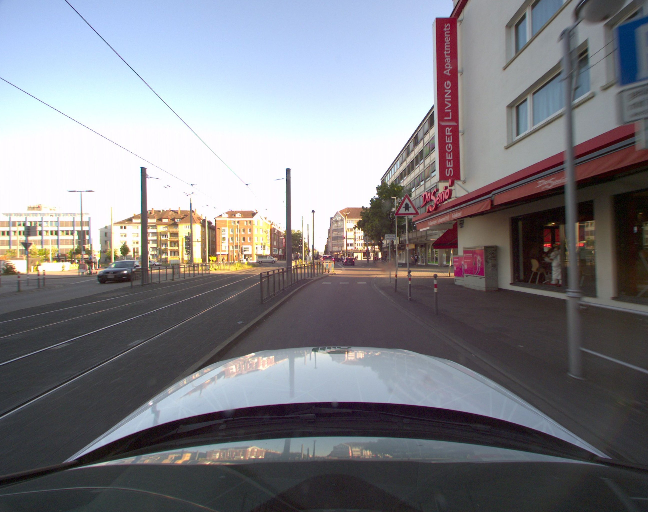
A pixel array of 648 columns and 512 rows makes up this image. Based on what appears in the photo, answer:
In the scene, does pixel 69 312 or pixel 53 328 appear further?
pixel 69 312

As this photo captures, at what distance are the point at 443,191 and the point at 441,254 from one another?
848 inches

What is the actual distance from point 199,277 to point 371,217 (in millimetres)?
25764

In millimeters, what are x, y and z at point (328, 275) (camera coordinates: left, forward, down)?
(-380, 18274, 1422)

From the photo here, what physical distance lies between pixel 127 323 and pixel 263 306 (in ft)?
10.2

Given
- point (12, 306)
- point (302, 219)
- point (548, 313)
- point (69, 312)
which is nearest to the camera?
point (548, 313)

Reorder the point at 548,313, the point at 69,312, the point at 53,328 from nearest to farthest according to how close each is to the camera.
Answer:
the point at 53,328 < the point at 548,313 < the point at 69,312

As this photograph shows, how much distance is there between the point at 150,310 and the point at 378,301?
695 centimetres

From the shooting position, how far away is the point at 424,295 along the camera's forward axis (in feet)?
28.5

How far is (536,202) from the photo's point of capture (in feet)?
24.2

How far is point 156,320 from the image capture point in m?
5.84

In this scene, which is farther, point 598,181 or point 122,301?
point 122,301

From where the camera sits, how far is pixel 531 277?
26.8 ft

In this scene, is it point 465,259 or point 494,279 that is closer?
point 494,279

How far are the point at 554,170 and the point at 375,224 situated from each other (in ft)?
89.6

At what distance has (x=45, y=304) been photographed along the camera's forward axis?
8.79 m

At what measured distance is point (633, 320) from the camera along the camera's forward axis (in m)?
4.87

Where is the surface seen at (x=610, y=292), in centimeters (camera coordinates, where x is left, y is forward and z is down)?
(-669, 554, 85)

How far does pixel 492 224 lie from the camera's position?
9379mm

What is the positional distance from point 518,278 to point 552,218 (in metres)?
3.65

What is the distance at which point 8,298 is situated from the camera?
10.7 meters

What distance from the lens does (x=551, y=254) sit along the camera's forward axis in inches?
285

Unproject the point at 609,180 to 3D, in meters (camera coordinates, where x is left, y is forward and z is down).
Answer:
(-6.53, 5.42, -1.70)
